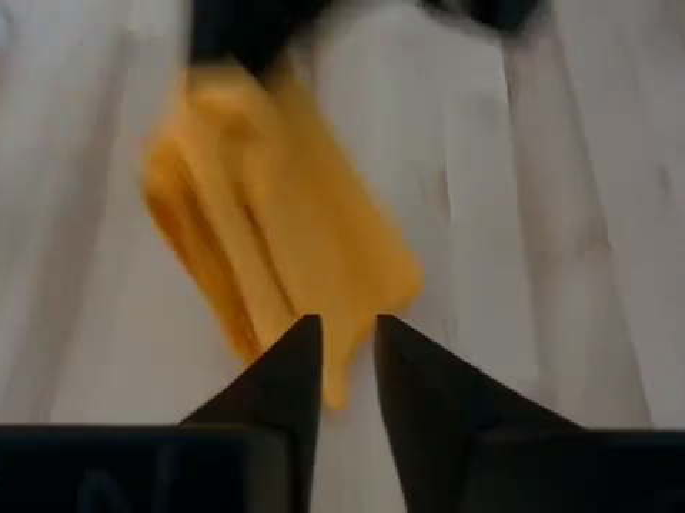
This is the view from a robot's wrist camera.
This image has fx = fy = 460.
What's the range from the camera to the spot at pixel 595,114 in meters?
approximately 0.311 m

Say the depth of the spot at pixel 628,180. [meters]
approximately 0.291 m

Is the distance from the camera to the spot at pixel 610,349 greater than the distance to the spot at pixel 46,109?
no

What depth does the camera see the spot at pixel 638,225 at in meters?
approximately 0.278 m

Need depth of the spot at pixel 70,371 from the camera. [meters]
approximately 0.221 m

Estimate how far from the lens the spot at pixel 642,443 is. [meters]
approximately 0.036 m

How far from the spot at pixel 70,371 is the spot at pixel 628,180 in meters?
approximately 0.334 m

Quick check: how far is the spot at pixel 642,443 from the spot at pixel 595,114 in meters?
approximately 0.328 m

